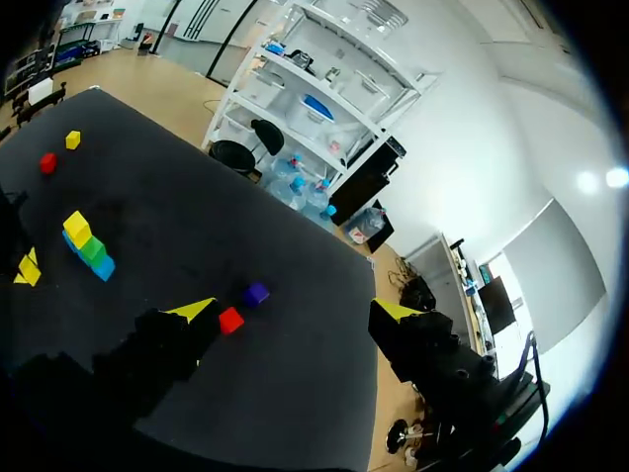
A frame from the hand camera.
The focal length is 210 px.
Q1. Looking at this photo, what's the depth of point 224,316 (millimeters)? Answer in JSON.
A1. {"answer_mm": 264}

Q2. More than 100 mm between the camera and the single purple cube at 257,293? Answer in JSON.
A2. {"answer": true}

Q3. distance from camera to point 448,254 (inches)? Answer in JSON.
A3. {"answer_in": 80.9}

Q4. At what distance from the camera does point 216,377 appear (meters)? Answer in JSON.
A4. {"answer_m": 0.225}

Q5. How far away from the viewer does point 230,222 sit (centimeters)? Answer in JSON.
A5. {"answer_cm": 40.2}

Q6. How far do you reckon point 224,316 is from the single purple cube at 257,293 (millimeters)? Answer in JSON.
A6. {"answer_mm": 71}

